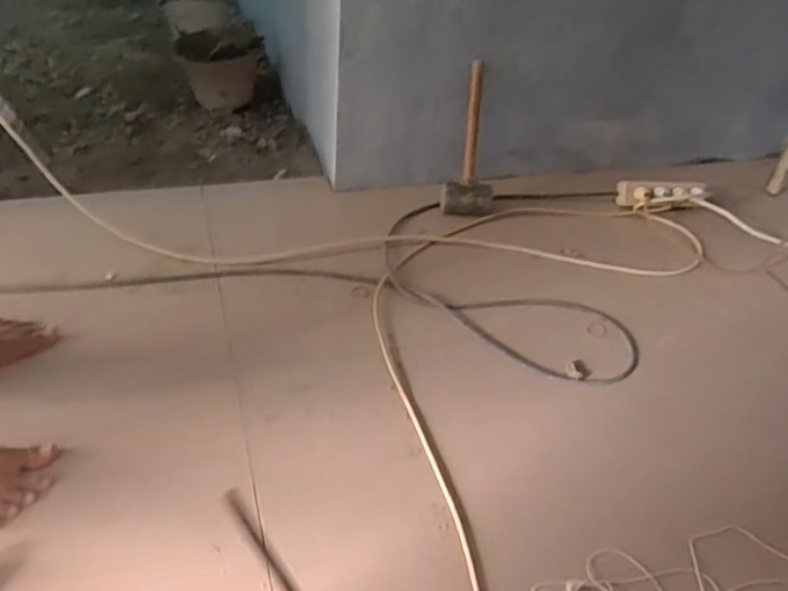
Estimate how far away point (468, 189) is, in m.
1.34
